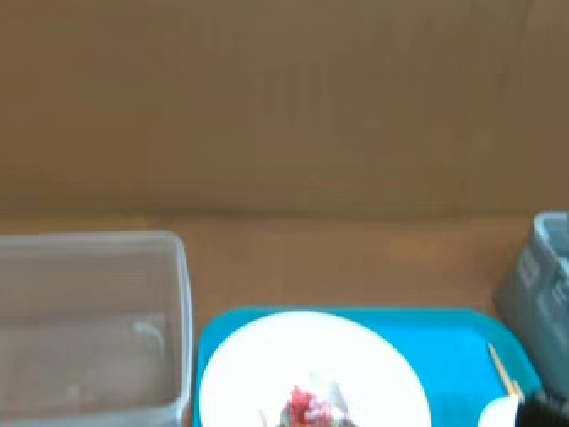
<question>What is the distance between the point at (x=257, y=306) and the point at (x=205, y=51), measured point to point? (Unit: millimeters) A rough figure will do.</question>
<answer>263 mm.</answer>
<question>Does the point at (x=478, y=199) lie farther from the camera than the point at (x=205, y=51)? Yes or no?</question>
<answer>Yes.</answer>
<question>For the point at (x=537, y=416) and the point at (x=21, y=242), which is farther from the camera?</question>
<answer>The point at (x=21, y=242).</answer>
